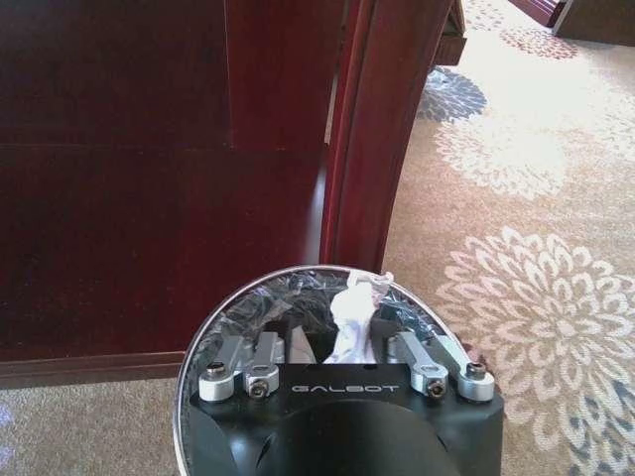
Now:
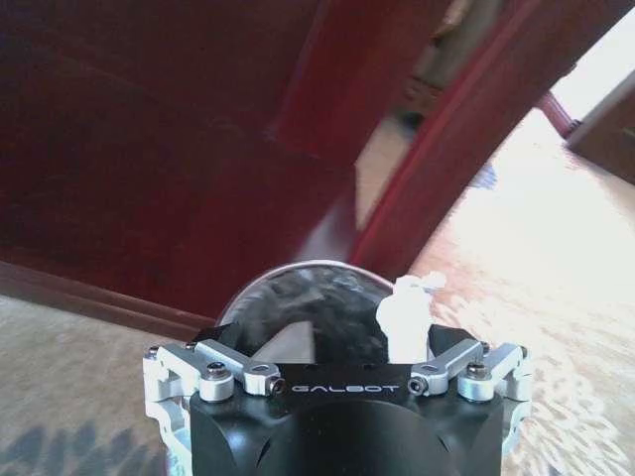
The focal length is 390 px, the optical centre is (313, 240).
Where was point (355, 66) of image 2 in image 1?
[283, 48]
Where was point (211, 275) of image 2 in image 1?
[207, 305]
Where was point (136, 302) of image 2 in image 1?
[142, 357]
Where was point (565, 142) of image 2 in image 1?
[551, 31]
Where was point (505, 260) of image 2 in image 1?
[513, 181]
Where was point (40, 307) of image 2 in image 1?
[62, 387]
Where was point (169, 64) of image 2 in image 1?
[107, 114]
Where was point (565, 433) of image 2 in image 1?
[623, 343]
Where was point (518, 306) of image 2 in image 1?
[539, 226]
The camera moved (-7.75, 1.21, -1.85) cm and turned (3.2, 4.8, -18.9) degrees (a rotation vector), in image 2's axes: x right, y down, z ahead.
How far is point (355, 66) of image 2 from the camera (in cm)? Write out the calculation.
In image 1: (283, 48)
Lens distortion: small
Without the rotation = (283, 48) rotated by (-3.2, -4.8, 18.9) degrees = (311, 69)
Parallax in x = 311 - 355 = -44 px
Pixels from centre = 311 - 313 = -2 px
Depth = (focal length * move right - pixels from centre * move ahead) / parallax = (390 * (-7.75) - (-2) * (-1.85)) / (-44) = (-3022.5 - 3.7) / (-44) = -3026.2 / (-44) = 68.8 cm
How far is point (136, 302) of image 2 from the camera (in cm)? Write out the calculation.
In image 1: (142, 357)
Lens distortion: small
Without the rotation = (142, 357) rotated by (-3.2, -4.8, 18.9) degrees = (64, 315)
Parallax in x = 64 - 136 = -72 px
Pixels from centre = 64 - 313 = -249 px
Depth = (focal length * move right - pixels from centre * move ahead) / parallax = (390 * (-7.75) - (-249) * (-1.85)) / (-72) = (-3022.5 - 460.65) / (-72) = -3483.15 / (-72) = 48.4 cm
